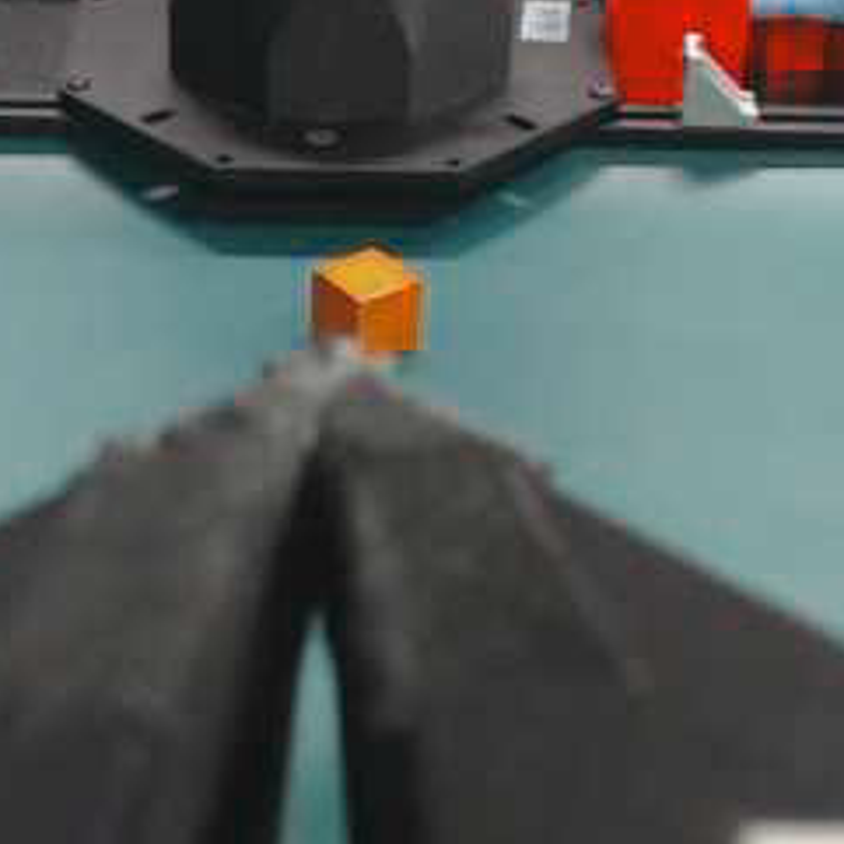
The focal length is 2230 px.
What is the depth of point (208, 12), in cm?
79.2
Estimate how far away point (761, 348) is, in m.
0.71
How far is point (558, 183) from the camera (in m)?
0.81
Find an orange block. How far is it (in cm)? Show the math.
Pixel: (365, 299)
Endpoints: (313, 302), (422, 302)
Size in the image = 422 - 313 = 109 px
Actual size ≈ 3.4 cm
Distance = focal length · actual size / size in the image = 2230 · 3.4 / 109 = 69.6 cm
